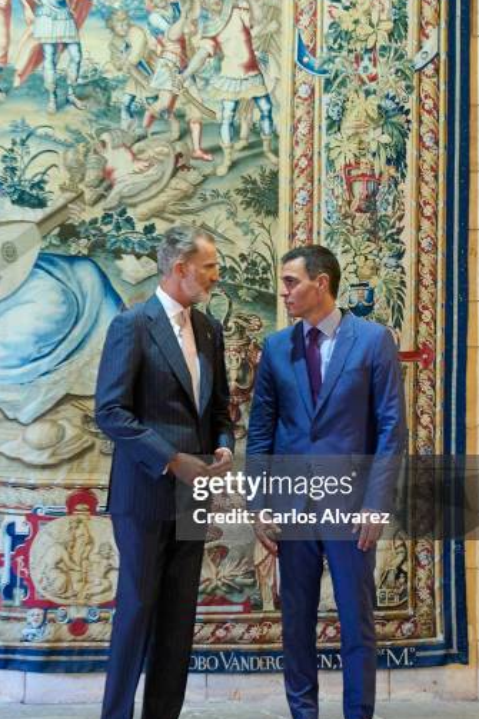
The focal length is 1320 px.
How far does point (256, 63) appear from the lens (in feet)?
17.9

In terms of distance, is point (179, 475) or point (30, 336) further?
point (30, 336)

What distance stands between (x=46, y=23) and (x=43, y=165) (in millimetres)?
569

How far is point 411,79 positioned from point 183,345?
1864 millimetres

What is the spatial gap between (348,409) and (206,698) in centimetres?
160

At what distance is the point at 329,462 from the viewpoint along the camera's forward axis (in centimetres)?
442

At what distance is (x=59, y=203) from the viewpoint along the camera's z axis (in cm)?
530

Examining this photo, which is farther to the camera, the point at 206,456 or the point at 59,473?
the point at 59,473

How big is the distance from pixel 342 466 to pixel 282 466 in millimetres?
218

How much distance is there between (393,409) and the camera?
4.41 meters

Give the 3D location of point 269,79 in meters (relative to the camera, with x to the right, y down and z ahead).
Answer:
(0.13, -1.17, 5.48)

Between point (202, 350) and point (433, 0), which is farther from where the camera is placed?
point (433, 0)

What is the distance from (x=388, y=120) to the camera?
556 cm

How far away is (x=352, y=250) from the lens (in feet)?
18.2

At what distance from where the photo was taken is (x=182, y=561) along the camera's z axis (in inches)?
172

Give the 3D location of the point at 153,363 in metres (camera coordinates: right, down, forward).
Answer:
(-0.28, 0.01, 4.33)

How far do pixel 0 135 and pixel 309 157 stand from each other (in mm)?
1273

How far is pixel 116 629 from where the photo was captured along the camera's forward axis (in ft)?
14.0

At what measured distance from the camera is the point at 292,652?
4423 millimetres

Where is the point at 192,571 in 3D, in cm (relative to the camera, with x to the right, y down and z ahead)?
(-16, 70, 438)

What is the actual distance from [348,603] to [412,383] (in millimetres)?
1414
